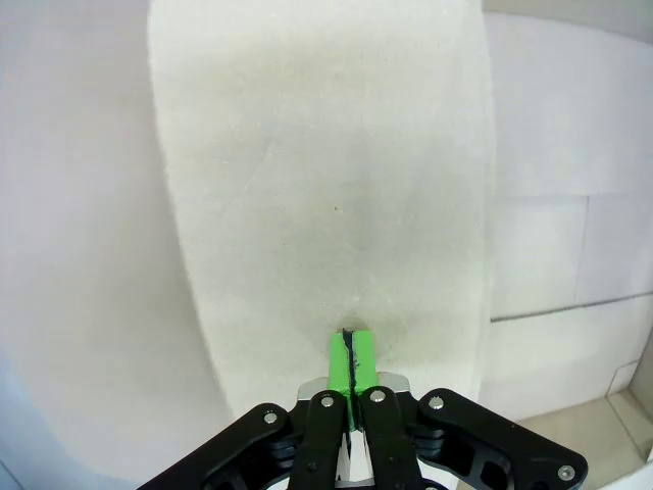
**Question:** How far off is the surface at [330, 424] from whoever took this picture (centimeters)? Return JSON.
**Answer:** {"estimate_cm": 9.4}

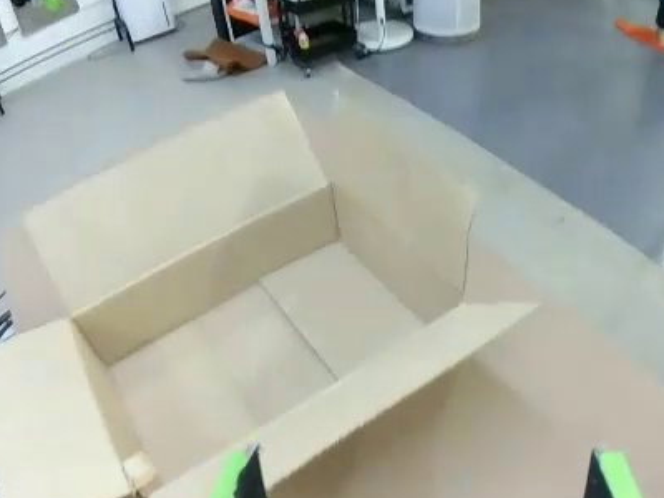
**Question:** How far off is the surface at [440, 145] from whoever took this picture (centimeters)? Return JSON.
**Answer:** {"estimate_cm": 245.6}

